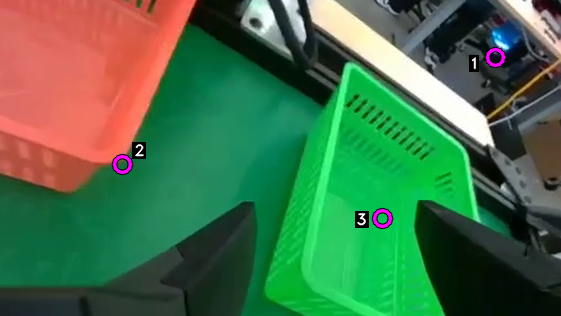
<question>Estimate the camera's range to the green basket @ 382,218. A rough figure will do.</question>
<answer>247 mm</answer>
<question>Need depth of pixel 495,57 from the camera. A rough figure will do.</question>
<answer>3144 mm</answer>
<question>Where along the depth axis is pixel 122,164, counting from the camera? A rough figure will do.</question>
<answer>171 mm</answer>
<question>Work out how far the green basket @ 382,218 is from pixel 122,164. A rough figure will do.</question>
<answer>169 mm</answer>
